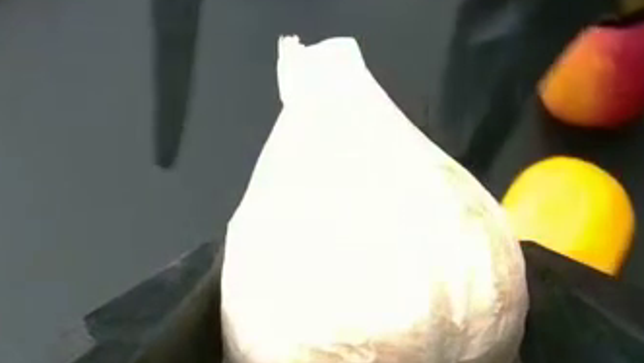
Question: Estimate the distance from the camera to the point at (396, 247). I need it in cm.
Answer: 8.5

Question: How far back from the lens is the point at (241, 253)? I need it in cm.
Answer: 9.1

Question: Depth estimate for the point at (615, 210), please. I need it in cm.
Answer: 25.7

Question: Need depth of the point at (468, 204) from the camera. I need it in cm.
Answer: 9.2

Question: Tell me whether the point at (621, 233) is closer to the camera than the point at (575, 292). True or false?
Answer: False

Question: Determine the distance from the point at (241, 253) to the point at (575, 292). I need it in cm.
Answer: 4.6

